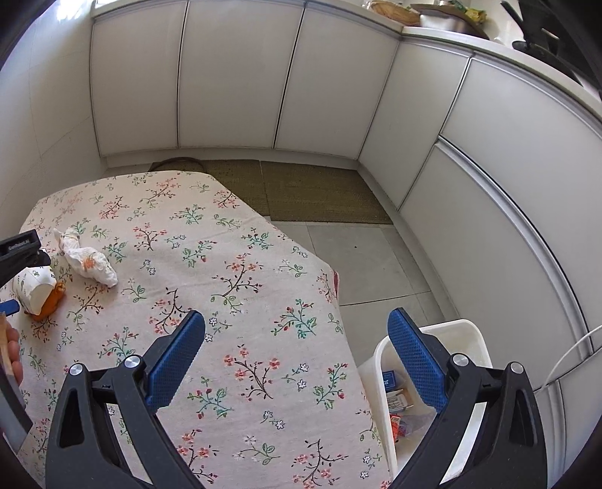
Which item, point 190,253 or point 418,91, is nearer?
point 190,253

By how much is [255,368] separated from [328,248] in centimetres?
53.7

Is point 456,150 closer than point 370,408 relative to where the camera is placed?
No

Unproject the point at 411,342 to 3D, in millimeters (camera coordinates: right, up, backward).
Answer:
(48, -39, -83)

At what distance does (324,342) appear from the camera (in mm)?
232

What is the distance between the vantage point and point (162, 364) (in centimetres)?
6.5

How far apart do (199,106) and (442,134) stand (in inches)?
32.68

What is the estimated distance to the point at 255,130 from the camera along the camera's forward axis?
32.58 inches

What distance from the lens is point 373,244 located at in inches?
30.11

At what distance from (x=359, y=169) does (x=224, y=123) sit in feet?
2.198

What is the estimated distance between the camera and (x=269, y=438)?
6.17 inches

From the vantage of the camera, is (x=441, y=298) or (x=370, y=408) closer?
(x=370, y=408)

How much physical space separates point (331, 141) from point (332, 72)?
315 mm

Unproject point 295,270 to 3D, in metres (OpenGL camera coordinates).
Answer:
(-0.001, -0.027, -0.293)

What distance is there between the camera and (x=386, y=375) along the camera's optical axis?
1.320 ft

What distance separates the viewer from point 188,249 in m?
0.268

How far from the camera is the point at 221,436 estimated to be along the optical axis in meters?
0.148
